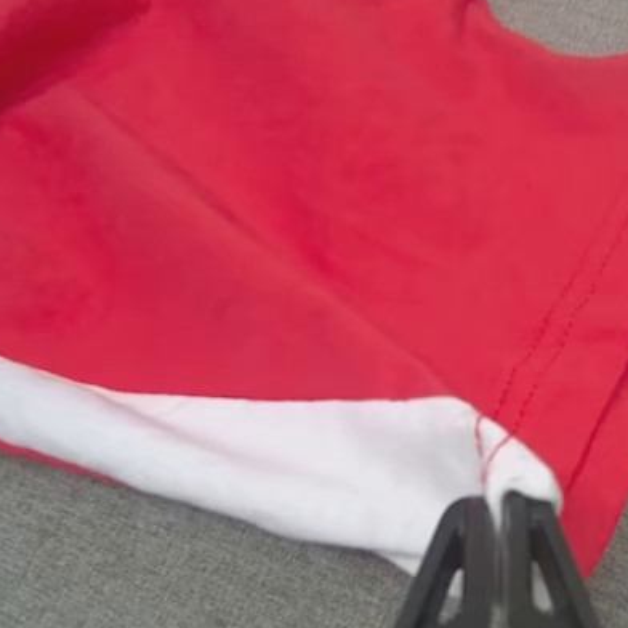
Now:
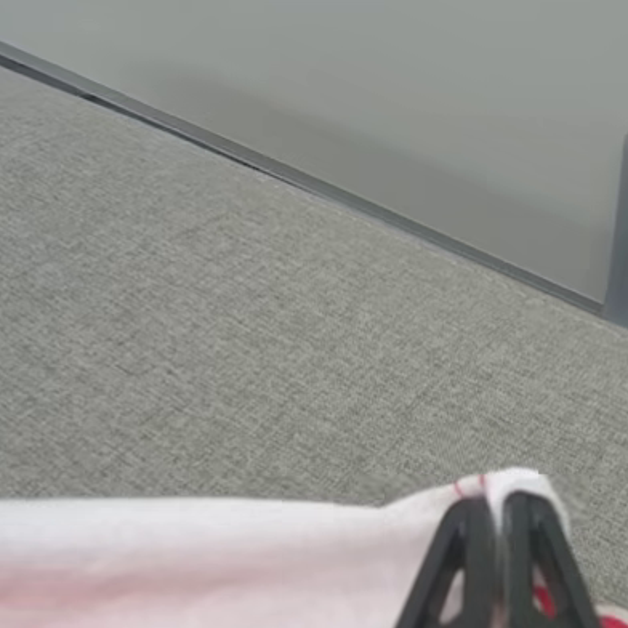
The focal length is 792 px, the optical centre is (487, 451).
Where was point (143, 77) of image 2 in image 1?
out of view
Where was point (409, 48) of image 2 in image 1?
out of view
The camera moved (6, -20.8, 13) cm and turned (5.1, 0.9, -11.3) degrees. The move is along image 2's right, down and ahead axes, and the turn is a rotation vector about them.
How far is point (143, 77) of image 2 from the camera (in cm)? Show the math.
Same point in image 1: out of view, so can't triangulate
Estimated depth ≈ 66.7 cm
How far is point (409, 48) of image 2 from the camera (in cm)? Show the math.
Same point in image 1: out of view, so can't triangulate
Estimated depth ≈ 47.6 cm
